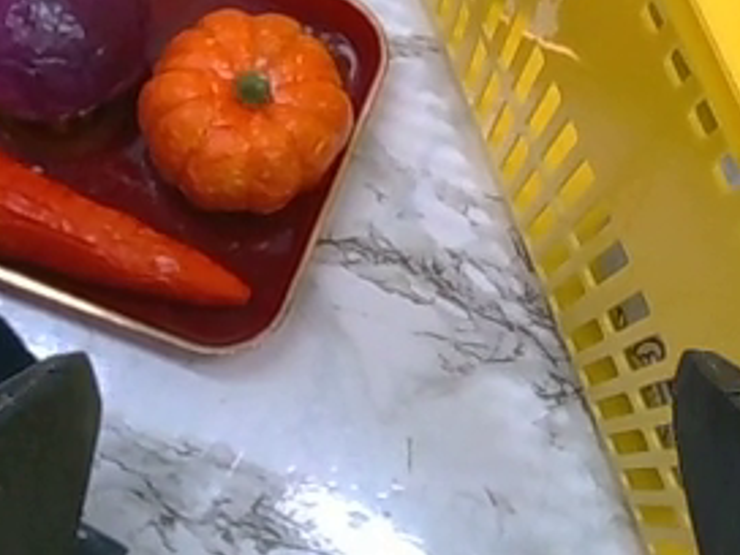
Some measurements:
true distance pixel 605,379 to pixel 20,34 (cm): 25.2
pixel 156,523 distance to camera (cm): 40.6
distant one of pixel 417,270, pixel 20,34: pixel 417,270
depth to pixel 229,150 (cm): 39.4
